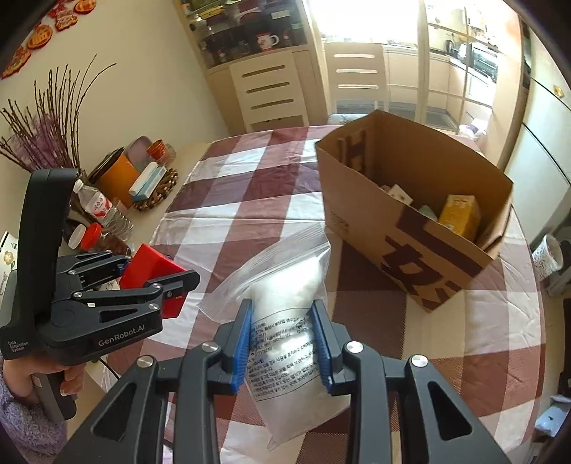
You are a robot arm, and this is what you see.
What's the camera depth reading for the table seen at (250, 200)? Answer in a sentence.
Answer: From the lens, the table seen at (250, 200) is about 443 mm away.
What's the camera depth reading for the cardboard box seen at (410, 214)? Answer in a sentence.
Answer: From the lens, the cardboard box seen at (410, 214) is about 163 mm away.
What's the camera depth reading for the packet seen at (459, 214)? Answer in a sentence.
Answer: From the lens, the packet seen at (459, 214) is about 211 mm away.
What's the camera depth reading for the bottle seen at (98, 211)? Answer in a sentence.
Answer: From the lens, the bottle seen at (98, 211) is about 392 mm away.
